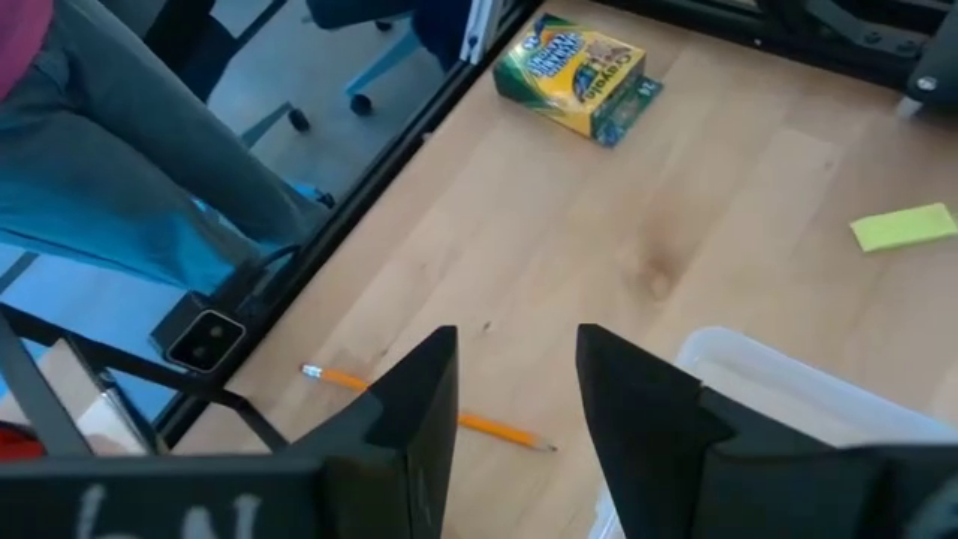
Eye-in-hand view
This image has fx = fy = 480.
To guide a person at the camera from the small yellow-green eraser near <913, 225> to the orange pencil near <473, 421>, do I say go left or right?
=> left
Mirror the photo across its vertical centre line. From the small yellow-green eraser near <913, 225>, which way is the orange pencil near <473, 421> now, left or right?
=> right
